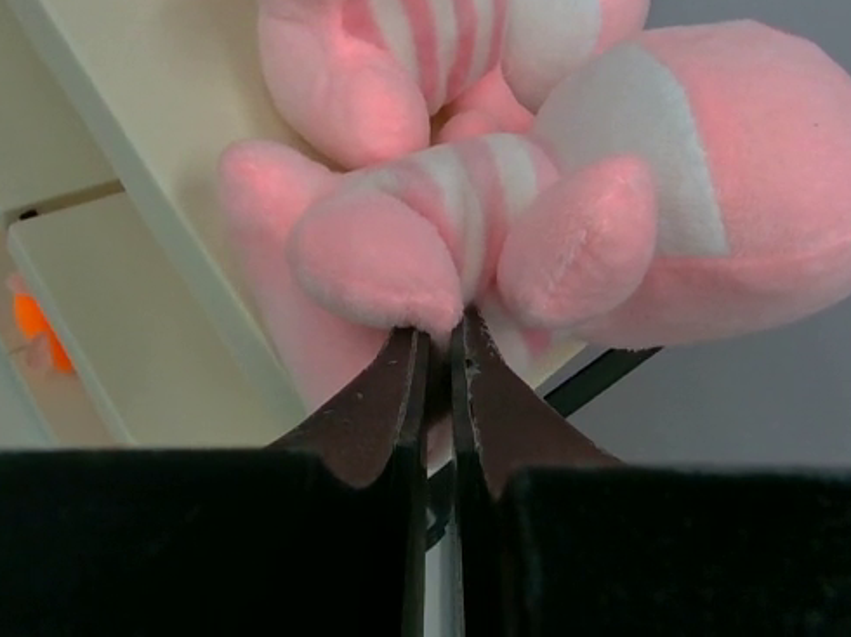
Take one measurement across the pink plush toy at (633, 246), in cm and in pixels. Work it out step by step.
Real size ≈ 7.0 cm
Edges: (582, 70), (661, 342)
Size in the image = √((661 - 582)² + (342 - 70)²) = 283 px
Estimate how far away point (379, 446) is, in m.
0.07
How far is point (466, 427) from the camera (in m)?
0.08
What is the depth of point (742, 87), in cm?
15.3
